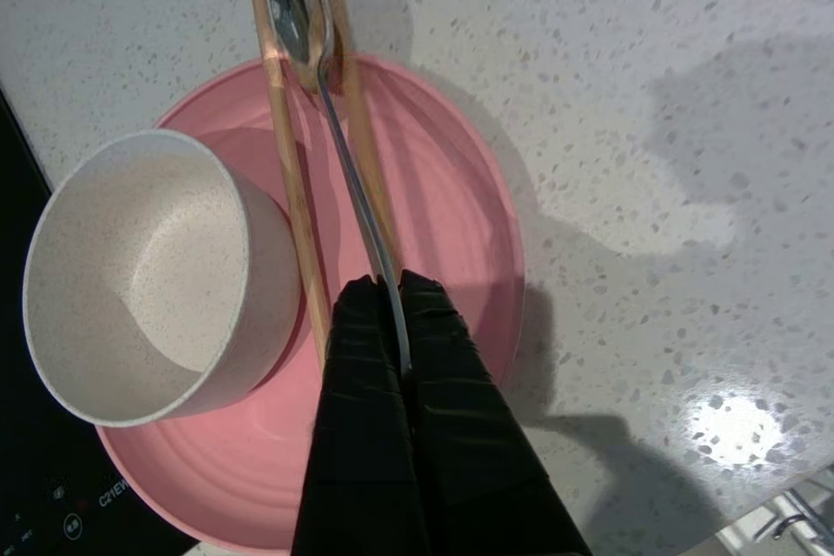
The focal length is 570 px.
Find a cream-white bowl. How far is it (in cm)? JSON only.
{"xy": [141, 278], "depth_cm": 27.3}
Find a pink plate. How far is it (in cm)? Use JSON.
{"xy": [437, 218], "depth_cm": 22.0}
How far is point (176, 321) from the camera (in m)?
0.265
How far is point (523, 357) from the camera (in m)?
0.204
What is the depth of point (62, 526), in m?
0.280
